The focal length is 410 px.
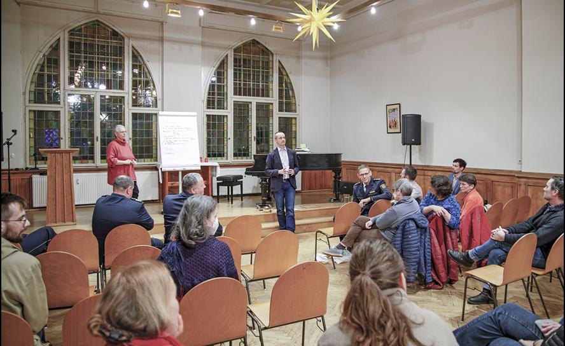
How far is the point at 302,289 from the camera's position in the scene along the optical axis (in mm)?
2434

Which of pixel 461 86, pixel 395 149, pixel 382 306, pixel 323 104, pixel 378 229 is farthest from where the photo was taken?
pixel 323 104

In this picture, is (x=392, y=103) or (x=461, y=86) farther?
(x=392, y=103)

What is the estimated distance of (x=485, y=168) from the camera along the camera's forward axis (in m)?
7.05

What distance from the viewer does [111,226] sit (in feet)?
12.0

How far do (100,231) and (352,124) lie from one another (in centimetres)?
739

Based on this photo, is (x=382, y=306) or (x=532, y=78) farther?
(x=532, y=78)

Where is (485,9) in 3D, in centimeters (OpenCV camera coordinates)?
(347, -280, 692)

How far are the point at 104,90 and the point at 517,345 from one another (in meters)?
8.49

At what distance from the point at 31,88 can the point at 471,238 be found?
8.15 meters

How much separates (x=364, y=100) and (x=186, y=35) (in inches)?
170

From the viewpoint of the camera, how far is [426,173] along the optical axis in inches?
315

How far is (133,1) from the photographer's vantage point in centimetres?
848

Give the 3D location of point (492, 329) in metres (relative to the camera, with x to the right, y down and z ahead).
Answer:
(1.11, 0.82, 2.14)

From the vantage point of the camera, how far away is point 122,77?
8.66 m

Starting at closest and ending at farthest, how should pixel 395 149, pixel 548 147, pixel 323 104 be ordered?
pixel 548 147, pixel 395 149, pixel 323 104

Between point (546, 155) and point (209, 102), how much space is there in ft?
22.2

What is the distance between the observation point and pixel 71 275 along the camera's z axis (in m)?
2.69

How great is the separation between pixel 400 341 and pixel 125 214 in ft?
9.54

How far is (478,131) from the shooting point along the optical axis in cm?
714

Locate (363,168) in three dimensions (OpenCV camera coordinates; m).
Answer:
(1.08, -0.06, 5.42)

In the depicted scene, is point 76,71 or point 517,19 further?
point 76,71

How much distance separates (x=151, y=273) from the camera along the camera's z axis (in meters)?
1.33
